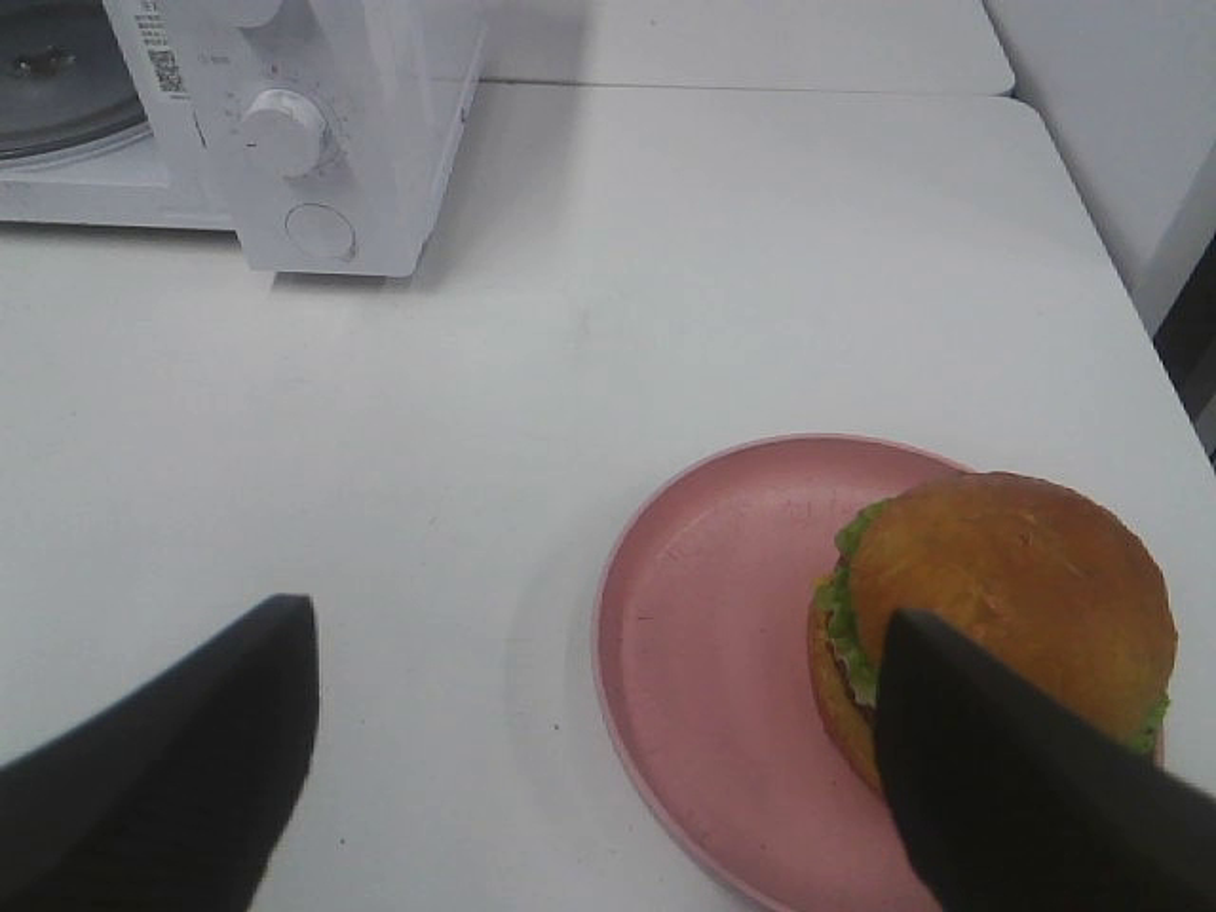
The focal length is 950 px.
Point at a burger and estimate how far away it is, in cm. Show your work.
Location: (1007, 591)
Opposite edges: (808, 644), (1169, 603)
Span in pixels = sqrt((1169 - 808)**2 + (644 - 603)**2) = 363 px
Real span ~ 11.7 cm
Depth = focal length * real span / span in pixels = 950 * 11.7 / 363 = 30.6 cm
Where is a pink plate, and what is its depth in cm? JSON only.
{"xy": [713, 648], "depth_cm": 37.9}
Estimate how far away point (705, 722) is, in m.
0.358
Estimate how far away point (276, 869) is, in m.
0.332
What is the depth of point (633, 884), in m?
0.327
